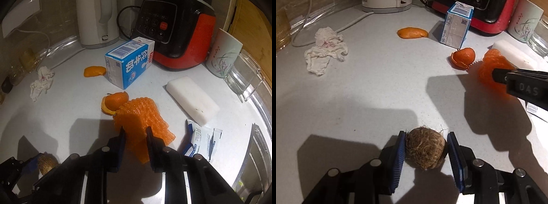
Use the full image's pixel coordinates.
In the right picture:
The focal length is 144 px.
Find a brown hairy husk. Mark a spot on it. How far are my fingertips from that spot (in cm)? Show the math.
Where the fingertips would meet: at (425, 140), depth ≈ 13.1 cm
Brown hairy husk: at (425, 151), depth ≈ 10.2 cm
Ahead = object depth - fingertip depth = 10.2 - 13.1 = -2.9 cm
Right of the fingertips ≈ 0.0 cm
Down from the fingertips ≈ 0.1 cm
Total distance = sqrt(ahead^2 + right^2 + down^2) = sqrt((-2.9)^2 + 0.0^2 + 0.1^2) = 2.9 cm
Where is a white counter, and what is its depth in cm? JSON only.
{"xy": [373, 86], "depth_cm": 16.4}
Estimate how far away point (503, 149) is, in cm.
13.9
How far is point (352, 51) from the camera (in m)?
0.199
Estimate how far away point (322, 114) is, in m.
0.132
